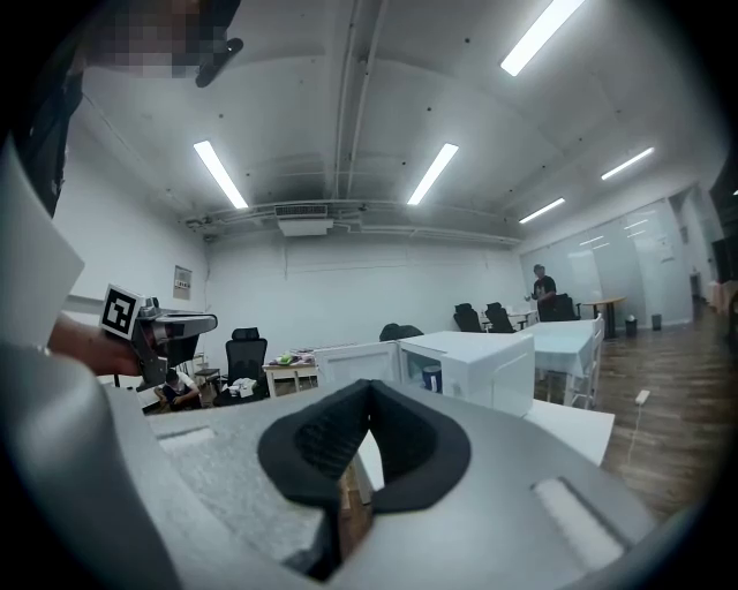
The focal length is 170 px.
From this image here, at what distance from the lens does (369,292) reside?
3695 millimetres

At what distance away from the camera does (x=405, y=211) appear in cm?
389.9

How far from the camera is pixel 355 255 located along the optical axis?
12.327 ft

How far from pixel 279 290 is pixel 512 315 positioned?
5043 mm

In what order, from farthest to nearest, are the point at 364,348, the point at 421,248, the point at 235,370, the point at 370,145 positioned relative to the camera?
the point at 421,248 > the point at 370,145 > the point at 235,370 > the point at 364,348

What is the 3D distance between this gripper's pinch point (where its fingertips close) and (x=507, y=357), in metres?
0.489

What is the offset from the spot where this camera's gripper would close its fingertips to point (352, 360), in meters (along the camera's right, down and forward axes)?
(-0.070, 0.238, 0.627)

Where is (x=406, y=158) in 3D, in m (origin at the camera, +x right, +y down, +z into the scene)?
(0.661, -2.453, 2.655)

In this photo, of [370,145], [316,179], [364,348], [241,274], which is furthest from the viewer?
[241,274]

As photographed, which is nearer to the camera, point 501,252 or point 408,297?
point 408,297

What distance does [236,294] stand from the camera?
10.537ft

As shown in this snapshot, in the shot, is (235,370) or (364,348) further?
(235,370)

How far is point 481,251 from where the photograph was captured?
175.40 inches

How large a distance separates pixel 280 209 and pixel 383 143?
6.710ft

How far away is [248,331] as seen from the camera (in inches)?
78.47

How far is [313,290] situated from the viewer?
11.469 ft

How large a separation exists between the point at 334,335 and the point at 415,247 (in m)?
2.758

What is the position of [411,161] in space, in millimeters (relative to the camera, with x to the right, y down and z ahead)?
(766, -2457, 2745)

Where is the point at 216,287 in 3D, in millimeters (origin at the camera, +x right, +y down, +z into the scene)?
(-3416, -140, 3138)

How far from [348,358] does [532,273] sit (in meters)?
6.317

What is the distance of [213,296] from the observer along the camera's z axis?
310.1 cm

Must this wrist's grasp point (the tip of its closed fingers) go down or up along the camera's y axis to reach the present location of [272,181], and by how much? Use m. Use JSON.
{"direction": "up", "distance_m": 2.076}

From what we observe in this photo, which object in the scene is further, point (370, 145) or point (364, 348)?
point (370, 145)

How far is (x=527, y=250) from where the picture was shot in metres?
4.279

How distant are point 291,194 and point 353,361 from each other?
11.654ft

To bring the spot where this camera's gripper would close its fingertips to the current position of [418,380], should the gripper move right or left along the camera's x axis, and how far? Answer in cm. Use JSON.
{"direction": "right", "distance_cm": 23.0}

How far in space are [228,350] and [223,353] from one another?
1.847 m
